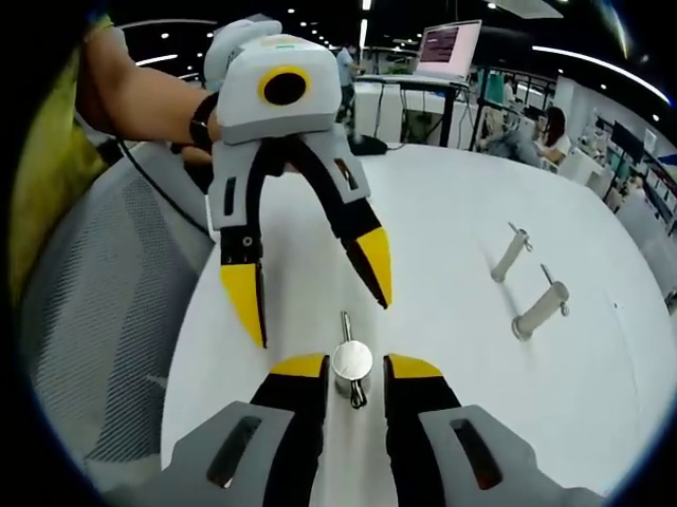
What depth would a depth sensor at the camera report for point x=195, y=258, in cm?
About 23.2 cm
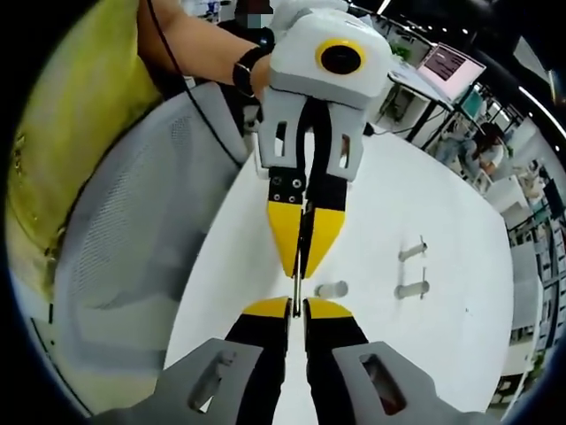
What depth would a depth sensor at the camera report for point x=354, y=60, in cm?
About 7.2 cm
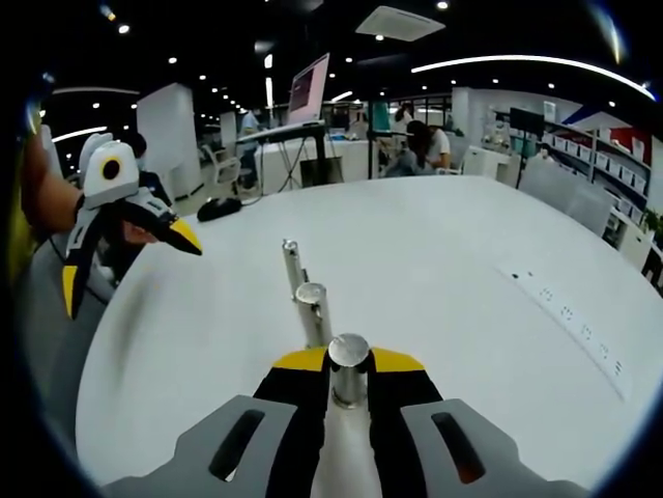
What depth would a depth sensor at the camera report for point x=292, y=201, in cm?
About 47.8 cm
